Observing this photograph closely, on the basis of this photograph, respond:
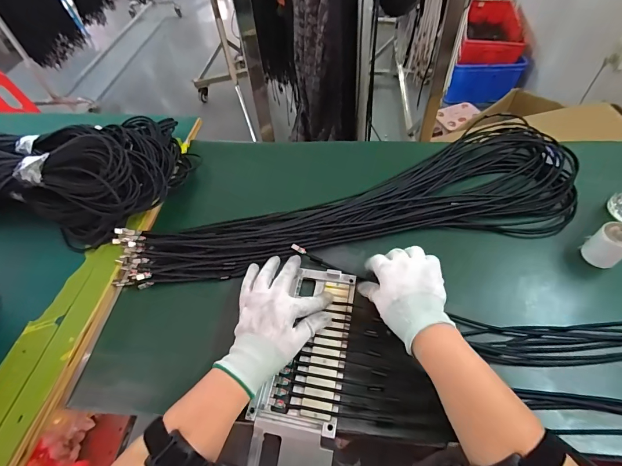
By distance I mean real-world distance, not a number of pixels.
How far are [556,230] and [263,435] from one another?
0.497m

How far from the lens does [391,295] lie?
0.380 meters

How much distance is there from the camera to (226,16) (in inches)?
75.83

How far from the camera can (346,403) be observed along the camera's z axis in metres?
0.380

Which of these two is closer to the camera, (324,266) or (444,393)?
(444,393)

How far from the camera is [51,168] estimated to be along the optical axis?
49.0 centimetres

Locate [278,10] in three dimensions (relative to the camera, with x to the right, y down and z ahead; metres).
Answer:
(-0.124, -0.857, 1.282)

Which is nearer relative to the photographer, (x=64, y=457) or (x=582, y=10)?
(x=64, y=457)

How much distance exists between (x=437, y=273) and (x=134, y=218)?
475 millimetres

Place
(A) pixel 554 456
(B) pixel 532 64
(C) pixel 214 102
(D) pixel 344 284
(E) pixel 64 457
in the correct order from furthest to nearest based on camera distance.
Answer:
(C) pixel 214 102
(B) pixel 532 64
(E) pixel 64 457
(D) pixel 344 284
(A) pixel 554 456

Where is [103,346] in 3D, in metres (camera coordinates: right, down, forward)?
(-0.277, 0.152, 0.446)

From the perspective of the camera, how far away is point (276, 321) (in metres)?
0.384

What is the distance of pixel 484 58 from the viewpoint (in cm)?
175.9

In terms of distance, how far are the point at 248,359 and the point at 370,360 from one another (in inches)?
5.78

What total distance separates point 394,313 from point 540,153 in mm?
431

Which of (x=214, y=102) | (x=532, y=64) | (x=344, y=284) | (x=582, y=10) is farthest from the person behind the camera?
(x=214, y=102)

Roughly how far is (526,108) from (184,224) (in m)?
1.543

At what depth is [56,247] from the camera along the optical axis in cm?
63.4

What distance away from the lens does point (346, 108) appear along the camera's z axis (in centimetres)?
93.8

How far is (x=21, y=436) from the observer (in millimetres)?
370

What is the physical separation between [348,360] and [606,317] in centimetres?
34.0

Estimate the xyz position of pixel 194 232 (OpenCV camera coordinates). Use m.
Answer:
(-0.193, -0.001, 0.554)

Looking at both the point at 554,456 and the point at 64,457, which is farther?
the point at 64,457
